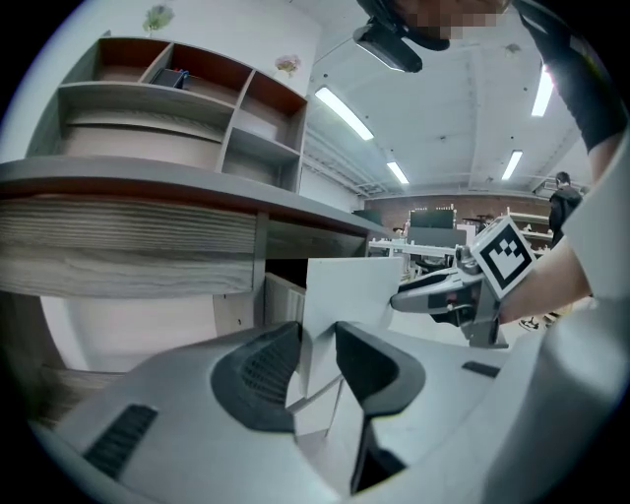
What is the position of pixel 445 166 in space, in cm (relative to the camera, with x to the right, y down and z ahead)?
(300.9, -197.1, 254.0)

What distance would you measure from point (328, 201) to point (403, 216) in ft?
7.61

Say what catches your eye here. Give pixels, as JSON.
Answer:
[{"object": "exposed white ceiling", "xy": [463, 109]}]

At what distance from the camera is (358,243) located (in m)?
0.28

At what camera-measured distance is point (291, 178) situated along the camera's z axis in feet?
1.63

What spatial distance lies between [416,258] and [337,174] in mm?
3053

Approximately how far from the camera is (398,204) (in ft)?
13.75

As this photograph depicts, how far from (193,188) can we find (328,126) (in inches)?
123.00

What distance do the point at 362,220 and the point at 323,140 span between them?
10.157ft

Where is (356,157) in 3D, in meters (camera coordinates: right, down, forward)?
(0.948, -2.199, 3.110)

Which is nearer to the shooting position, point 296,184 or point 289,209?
point 289,209

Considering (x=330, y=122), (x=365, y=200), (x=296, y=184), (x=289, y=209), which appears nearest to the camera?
(x=289, y=209)

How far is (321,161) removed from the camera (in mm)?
3565

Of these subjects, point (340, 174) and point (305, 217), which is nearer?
point (305, 217)

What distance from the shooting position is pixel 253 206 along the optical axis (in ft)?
0.36

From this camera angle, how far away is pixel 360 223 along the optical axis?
0.579 feet

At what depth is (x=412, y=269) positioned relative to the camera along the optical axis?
2306 millimetres

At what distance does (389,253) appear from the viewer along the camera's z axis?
2140 mm
